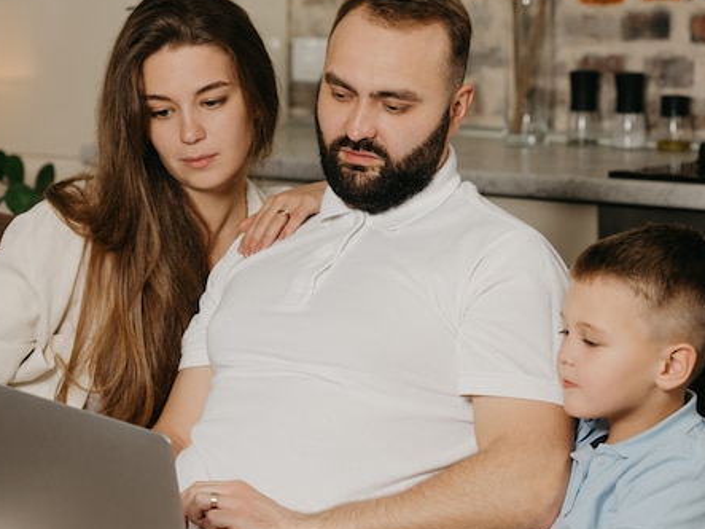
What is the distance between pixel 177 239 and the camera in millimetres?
2427

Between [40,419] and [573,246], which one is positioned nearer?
[40,419]

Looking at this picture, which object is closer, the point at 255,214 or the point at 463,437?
the point at 463,437

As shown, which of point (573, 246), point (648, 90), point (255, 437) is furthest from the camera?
point (648, 90)

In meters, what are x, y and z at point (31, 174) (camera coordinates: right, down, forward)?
(-0.89, -0.25, 4.22)

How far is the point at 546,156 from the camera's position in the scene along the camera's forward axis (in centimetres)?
347

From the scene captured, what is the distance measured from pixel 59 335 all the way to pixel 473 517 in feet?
2.84

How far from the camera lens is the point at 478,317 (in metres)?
1.92

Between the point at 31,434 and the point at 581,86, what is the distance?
7.49 ft

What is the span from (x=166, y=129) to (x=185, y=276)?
237 mm

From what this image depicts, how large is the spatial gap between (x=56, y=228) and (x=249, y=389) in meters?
0.51

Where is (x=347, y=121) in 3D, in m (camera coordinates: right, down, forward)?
(-0.01, -0.19, 2.04)

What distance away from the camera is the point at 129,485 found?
5.42ft

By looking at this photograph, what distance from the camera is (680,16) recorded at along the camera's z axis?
368 cm

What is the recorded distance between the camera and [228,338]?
215cm

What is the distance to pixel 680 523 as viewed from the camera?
1.70 m

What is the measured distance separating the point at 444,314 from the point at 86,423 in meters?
0.53

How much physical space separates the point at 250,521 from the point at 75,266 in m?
0.67

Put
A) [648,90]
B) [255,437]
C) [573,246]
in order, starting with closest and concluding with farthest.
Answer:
[255,437]
[573,246]
[648,90]

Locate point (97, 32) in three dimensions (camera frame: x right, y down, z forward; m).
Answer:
(-0.68, -0.62, 4.05)

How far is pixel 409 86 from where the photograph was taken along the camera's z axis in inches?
79.2

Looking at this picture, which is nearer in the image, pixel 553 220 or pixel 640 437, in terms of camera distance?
pixel 640 437

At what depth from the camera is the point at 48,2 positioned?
4.14m
